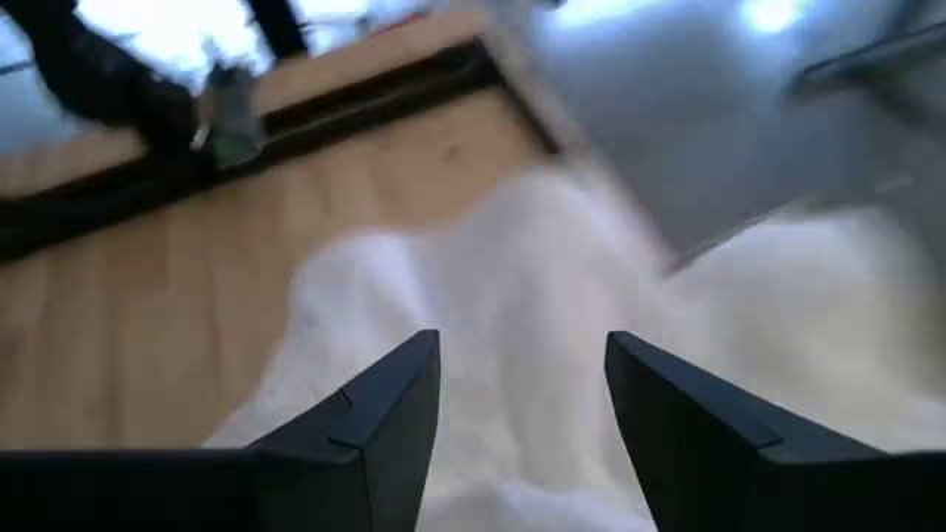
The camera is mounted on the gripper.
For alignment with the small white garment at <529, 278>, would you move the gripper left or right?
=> right
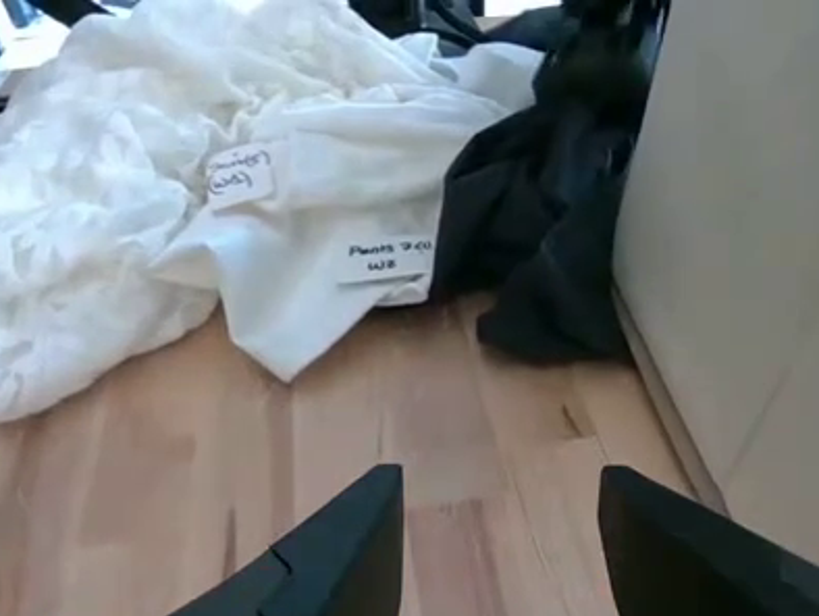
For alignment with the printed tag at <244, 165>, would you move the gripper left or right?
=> left
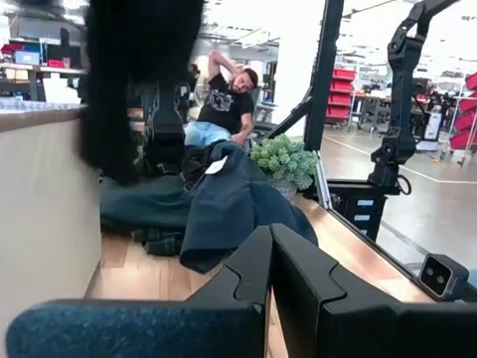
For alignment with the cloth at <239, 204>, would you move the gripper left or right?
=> left
